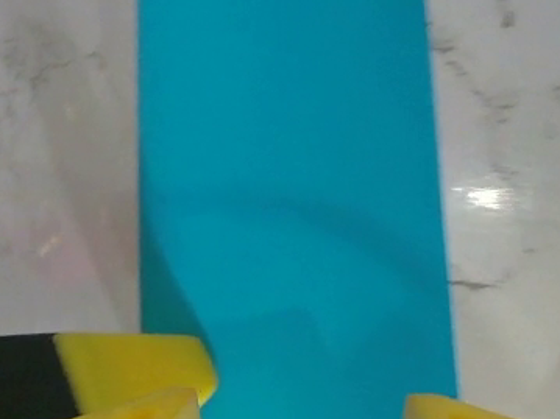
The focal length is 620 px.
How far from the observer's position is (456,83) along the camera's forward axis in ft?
0.38

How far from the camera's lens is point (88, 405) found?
0.13 metres

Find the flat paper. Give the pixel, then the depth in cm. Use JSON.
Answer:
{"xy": [292, 119], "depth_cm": 15.1}

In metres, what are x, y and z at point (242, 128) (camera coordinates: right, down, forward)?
(-0.010, -0.022, 0.166)

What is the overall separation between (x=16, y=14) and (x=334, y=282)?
0.24 meters

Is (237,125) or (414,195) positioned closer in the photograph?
(414,195)

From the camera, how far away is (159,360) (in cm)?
15.1

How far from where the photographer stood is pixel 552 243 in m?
0.10

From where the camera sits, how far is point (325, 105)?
14.2cm

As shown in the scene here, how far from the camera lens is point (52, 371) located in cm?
13.3

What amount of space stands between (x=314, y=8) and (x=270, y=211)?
0.168 ft

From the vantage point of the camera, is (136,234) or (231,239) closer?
(231,239)

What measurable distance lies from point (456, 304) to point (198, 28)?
110 millimetres

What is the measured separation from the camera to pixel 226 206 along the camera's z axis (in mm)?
172

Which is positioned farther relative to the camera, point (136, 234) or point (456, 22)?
point (136, 234)

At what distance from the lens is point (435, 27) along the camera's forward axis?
0.390 ft

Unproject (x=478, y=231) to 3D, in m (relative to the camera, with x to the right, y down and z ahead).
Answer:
(0.037, 0.004, 0.115)
